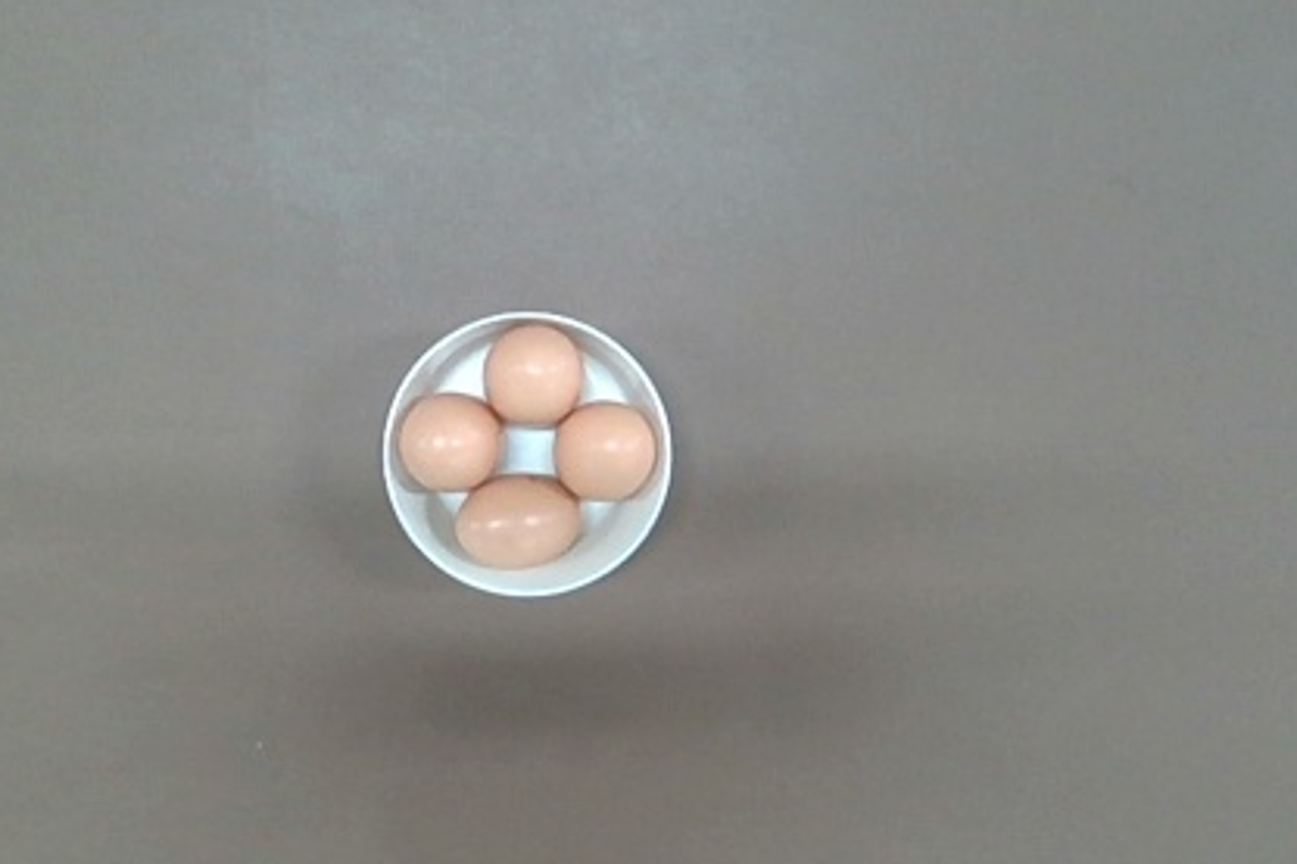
### The white bowl is how far from the camera? Roughly is fine.
0.53 m

### The brown egg seen at (519, 525): how wide? Roughly is fine.
0.05 m

### What distance is there between the brown egg seen at (519, 525) and the white bowl seen at (450, 369)? Roughly is fine.
0.08 m

